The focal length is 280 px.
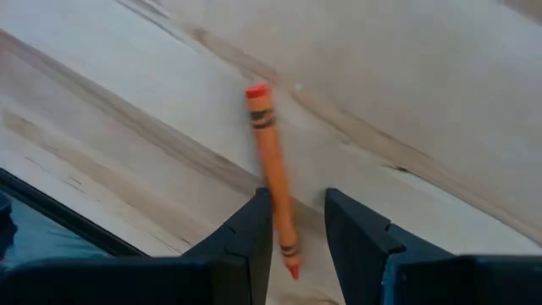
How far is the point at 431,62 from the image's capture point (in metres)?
0.080

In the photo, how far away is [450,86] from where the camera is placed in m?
0.082

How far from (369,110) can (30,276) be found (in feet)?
0.294

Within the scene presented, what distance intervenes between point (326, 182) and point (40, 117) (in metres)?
0.146

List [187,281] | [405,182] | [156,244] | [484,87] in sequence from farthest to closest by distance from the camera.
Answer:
[156,244] > [405,182] > [484,87] > [187,281]

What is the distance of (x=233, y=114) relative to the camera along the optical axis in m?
0.107

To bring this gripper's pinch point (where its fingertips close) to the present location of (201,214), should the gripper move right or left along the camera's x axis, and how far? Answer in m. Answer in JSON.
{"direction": "left", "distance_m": 0.048}

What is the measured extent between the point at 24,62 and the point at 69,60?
1.07 inches

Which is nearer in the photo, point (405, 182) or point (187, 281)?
point (187, 281)

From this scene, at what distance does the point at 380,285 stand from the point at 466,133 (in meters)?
0.057

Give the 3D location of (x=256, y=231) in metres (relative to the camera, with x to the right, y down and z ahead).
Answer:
(-0.005, 0.020, 0.069)

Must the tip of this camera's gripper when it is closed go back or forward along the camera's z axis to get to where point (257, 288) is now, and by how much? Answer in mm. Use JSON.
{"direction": "back", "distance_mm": 38}

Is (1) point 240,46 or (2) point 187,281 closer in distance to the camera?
(2) point 187,281

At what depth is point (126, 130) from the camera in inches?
4.96

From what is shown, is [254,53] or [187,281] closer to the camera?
[187,281]

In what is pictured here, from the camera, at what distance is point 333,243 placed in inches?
3.66

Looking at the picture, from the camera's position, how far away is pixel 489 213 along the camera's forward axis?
9.6 cm

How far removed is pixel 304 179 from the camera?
11.1cm

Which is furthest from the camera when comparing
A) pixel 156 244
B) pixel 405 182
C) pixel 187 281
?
pixel 156 244

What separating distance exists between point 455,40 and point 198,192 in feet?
0.378

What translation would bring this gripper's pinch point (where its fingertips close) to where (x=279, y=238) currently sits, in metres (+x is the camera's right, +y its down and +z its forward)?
(-0.009, 0.021, 0.017)

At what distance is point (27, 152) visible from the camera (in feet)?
0.508

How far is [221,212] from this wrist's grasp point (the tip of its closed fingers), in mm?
46

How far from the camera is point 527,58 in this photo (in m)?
0.073

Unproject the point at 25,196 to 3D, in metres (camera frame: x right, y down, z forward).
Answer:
(-0.163, 0.029, 0.176)

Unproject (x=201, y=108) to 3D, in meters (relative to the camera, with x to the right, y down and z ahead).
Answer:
(-0.030, -0.018, 0.109)

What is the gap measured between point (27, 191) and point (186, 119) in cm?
14.0
